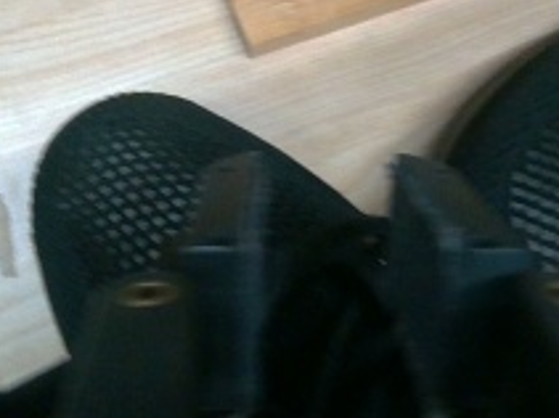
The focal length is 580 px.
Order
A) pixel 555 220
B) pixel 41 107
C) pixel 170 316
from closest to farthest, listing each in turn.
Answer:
pixel 170 316, pixel 555 220, pixel 41 107

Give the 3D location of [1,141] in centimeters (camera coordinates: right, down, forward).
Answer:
(-10.2, -2.5, 20.7)

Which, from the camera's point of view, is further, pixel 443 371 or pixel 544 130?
pixel 544 130

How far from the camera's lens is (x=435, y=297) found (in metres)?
0.08

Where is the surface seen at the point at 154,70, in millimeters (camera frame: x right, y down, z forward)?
(-48, -54, 219)

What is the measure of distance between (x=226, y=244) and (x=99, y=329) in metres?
0.02

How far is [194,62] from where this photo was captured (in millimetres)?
221

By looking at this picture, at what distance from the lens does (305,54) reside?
0.23 m

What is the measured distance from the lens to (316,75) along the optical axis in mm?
222

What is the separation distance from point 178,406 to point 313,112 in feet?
0.56

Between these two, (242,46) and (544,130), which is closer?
(544,130)

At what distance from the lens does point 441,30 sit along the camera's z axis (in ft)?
0.76

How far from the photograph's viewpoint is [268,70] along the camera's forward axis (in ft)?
0.73

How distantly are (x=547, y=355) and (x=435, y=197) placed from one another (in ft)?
0.11

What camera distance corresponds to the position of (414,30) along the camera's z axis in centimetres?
23.0

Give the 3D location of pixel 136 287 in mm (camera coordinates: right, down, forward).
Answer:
(-19, 10, 75)

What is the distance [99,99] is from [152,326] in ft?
0.54

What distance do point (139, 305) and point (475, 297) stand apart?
0.04m

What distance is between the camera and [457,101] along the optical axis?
8.75 inches

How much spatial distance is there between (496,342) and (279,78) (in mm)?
159

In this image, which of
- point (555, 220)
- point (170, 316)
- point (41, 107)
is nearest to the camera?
point (170, 316)

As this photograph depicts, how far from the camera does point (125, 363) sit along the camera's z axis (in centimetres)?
6.2

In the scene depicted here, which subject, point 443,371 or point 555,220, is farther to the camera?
point 555,220
